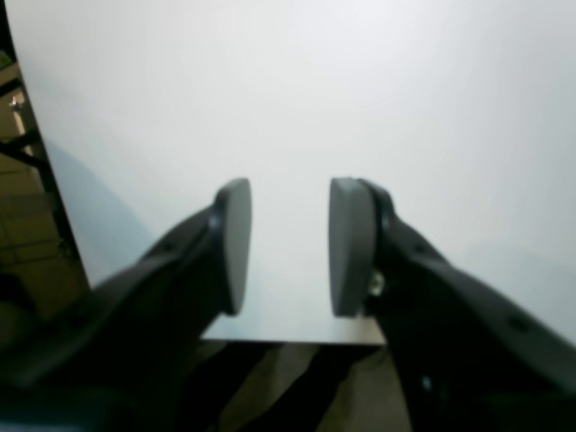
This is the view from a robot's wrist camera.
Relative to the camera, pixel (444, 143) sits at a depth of 15.3 cm.
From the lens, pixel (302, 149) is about 19.0 cm away.
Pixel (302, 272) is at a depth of 20.5 cm.
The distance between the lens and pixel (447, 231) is 15.9 cm.
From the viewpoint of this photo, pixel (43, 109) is 31.1 cm away.
